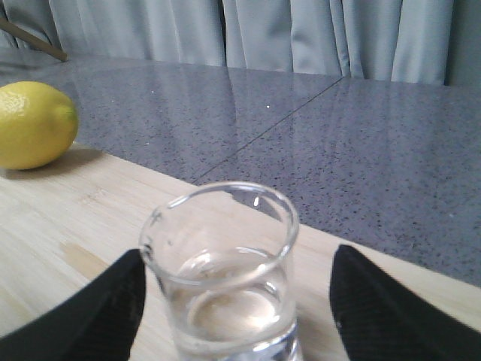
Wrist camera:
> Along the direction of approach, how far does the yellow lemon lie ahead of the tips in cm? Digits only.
16.2
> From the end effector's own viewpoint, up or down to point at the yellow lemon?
up
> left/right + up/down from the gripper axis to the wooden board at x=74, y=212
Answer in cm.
left by 10.7; down by 3.6
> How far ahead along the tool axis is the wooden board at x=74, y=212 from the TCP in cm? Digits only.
11.5
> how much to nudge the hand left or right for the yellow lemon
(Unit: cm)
left by 14.2
